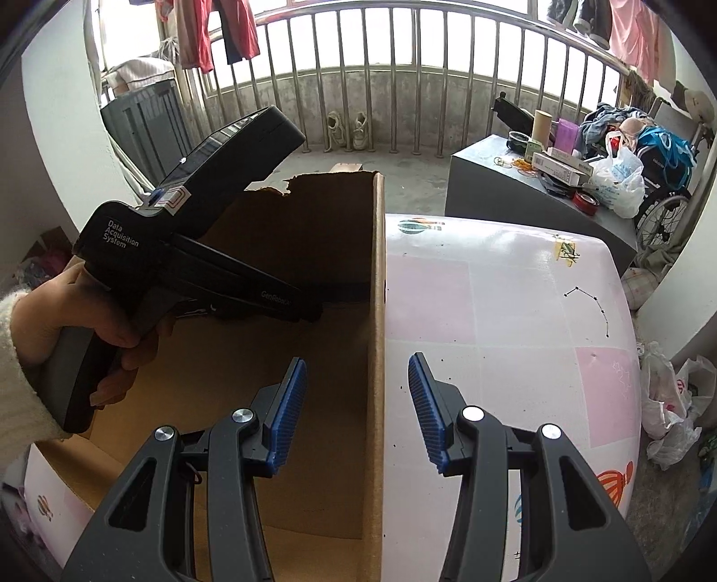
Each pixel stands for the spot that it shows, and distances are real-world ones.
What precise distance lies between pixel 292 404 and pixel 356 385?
0.353ft

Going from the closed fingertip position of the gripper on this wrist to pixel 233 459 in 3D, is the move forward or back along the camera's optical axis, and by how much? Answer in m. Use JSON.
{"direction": "back", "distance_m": 0.073}

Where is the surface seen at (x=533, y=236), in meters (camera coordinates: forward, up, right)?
(0.286, 0.070, 0.222)

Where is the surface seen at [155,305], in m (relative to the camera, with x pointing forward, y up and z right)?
(0.101, -0.006, -0.092)

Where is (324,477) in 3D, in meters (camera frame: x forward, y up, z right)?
(0.150, -0.122, -0.021)

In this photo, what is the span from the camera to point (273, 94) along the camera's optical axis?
141.2 centimetres

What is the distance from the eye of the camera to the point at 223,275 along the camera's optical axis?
12.2cm

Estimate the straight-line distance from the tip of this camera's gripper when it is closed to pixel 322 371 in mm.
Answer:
80

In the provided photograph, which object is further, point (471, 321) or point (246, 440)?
point (471, 321)

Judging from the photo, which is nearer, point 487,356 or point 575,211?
point 487,356

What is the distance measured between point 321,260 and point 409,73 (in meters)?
1.699

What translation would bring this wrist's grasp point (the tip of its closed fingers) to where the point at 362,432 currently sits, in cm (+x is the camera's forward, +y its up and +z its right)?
(3.9, -5.9, 0.3)

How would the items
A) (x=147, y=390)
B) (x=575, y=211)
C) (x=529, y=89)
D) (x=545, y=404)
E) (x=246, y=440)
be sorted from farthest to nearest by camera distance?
(x=529, y=89), (x=575, y=211), (x=147, y=390), (x=545, y=404), (x=246, y=440)

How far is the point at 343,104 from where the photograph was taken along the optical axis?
57.97 inches

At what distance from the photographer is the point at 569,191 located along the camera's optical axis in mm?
513

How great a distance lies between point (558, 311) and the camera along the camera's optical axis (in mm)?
214

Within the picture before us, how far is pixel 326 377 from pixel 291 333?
0.051 m

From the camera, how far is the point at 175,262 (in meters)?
0.102

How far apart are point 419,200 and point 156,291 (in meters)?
1.318

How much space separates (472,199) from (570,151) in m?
0.407

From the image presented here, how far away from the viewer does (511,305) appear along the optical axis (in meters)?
0.224

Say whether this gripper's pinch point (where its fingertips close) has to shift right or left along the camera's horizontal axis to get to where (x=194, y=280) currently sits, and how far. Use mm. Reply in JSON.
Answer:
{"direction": "left", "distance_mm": 76}

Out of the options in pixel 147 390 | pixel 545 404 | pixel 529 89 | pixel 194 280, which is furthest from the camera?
pixel 529 89

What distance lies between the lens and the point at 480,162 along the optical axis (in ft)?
1.998

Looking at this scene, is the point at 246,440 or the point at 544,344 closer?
the point at 246,440

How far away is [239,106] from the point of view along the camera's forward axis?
1467 mm

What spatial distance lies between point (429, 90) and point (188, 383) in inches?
72.55
